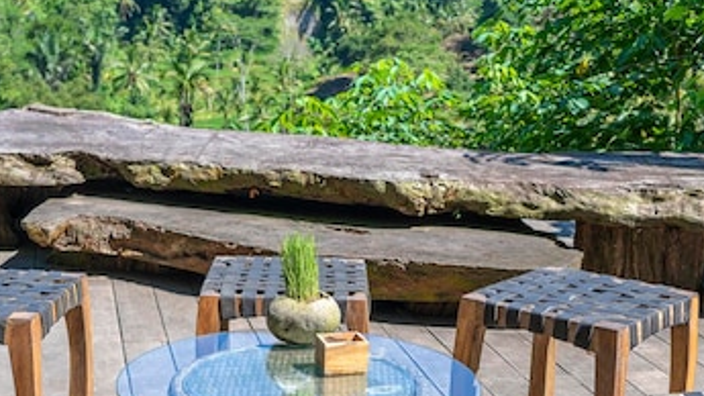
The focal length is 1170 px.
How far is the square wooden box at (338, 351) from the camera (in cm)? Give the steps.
Edge pixels: (314, 353), (369, 353)
Real size ≈ 11.4 cm
Apparent size = 369 - 314 = 55 px
Distance = focal length * real size / apparent size = 1170 * 11.4 / 55 = 242.5 cm
